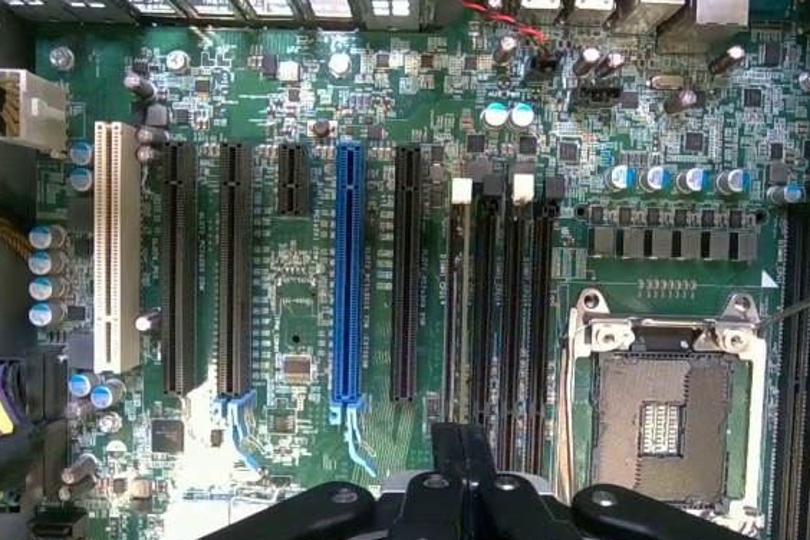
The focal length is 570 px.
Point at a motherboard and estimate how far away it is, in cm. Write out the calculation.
Pixel: (348, 240)
Endpoints: (44, 305), (785, 259)
Size in the image = √((785 − 44)² + (305 − 259)²) = 742 px
True size ≈ 26.9 cm
Distance = focal length × true size ÷ size in the image = 570 × 26.9 ÷ 742 = 20.7 cm
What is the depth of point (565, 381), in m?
0.206
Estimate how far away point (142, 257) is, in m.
0.205
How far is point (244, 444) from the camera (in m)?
0.209
